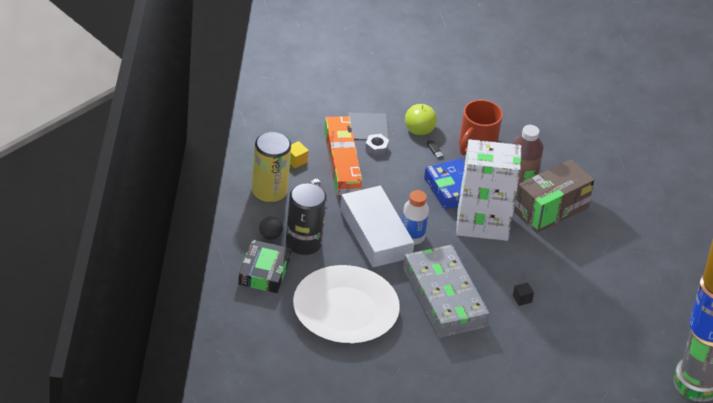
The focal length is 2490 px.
> Estimate the distance from the camera to the nut at (375,142). Roughly is fine.
15 feet
> What's the depth of the box at (342,154) in this frame? Roughly is fine.
15 feet
> please estimate depth for the block at (523,294)
Roughly is fine.
14 feet
> Estimate depth: the spot at pixel (460,321). Roughly is fine.
14 feet
